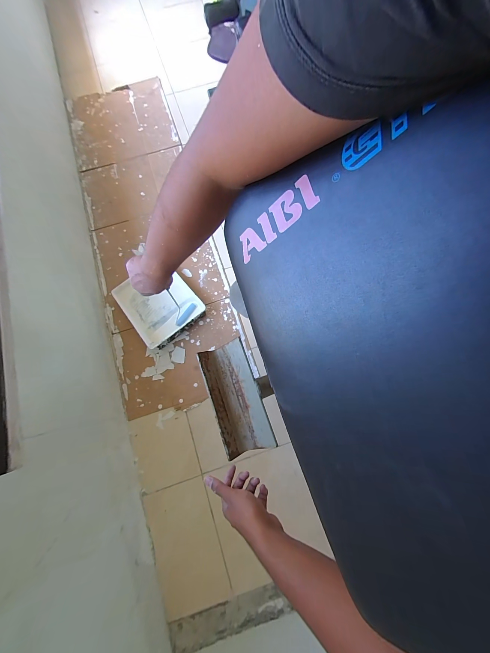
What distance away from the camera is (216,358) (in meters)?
0.364

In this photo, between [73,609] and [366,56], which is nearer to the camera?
[366,56]

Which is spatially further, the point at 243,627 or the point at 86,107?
the point at 86,107

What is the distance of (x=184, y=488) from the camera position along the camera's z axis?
0.926 m

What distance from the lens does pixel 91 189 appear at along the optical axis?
1.289 meters

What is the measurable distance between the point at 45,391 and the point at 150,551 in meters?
0.685

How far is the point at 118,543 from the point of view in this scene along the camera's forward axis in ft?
2.526

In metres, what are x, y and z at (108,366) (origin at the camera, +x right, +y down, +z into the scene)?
(-0.585, 0.171, 1.029)

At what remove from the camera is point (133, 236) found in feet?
3.959

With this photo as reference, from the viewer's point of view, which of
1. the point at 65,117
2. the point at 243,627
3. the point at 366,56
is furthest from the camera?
the point at 65,117

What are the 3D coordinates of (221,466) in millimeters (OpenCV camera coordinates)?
(-91, 538, 927)

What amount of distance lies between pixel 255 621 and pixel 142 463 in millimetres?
641

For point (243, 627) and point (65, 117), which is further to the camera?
point (65, 117)

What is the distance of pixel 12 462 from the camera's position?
1.758ft

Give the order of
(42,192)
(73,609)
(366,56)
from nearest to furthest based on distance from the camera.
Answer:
(366,56)
(73,609)
(42,192)

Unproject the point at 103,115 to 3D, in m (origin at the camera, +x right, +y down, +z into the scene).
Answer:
(-0.830, -1.241, 1.417)

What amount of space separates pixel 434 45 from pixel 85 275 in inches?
53.17

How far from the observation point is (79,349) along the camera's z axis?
3.219 ft

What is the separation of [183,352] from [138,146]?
121.1cm

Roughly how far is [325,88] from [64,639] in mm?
1092

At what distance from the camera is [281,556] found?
321 millimetres

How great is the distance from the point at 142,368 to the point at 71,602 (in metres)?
0.674

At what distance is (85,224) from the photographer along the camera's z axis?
3.932 feet
